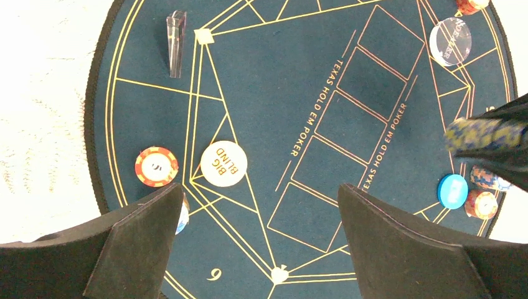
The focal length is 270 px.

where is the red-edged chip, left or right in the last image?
left
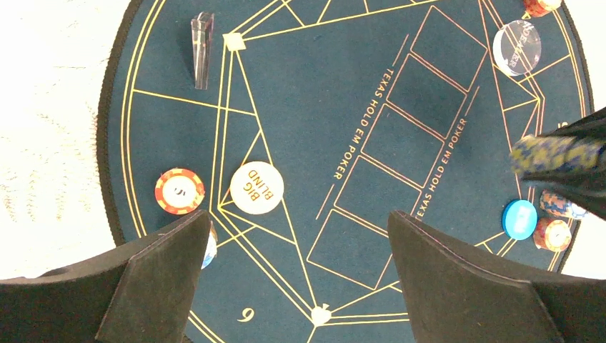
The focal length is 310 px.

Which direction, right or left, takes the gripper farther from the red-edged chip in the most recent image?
right
